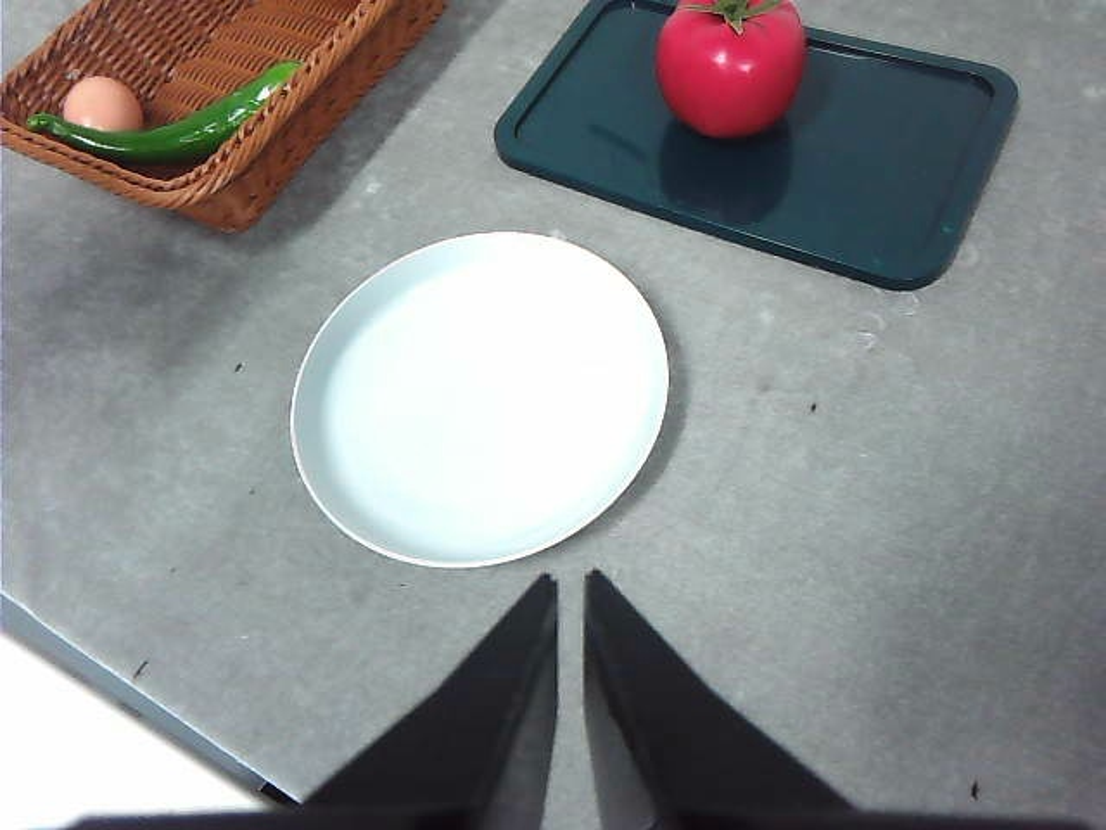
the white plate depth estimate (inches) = 15.4
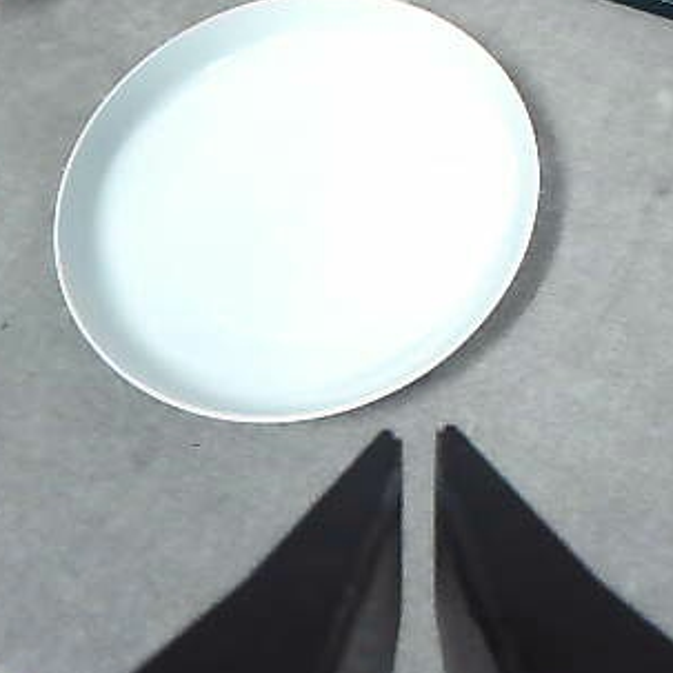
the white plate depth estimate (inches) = 15.3
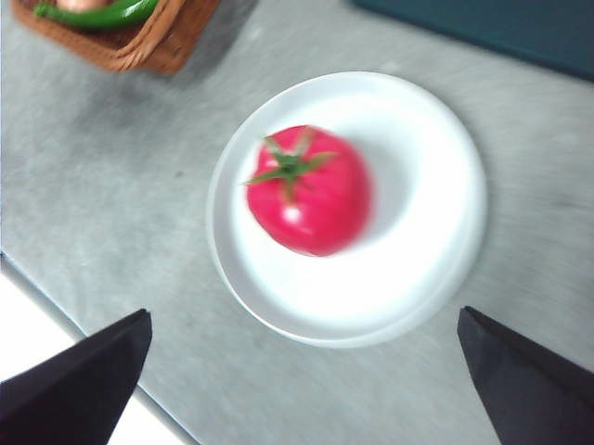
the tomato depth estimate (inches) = 9.1
